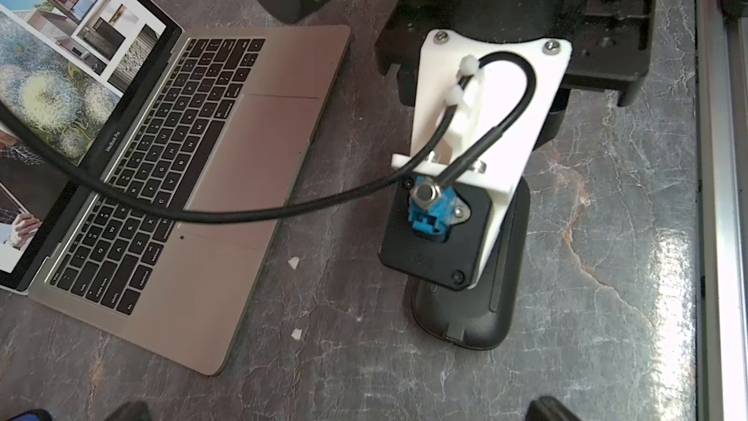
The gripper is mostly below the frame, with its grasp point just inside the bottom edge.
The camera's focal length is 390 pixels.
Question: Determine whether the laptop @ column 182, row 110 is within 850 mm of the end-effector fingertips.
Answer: yes

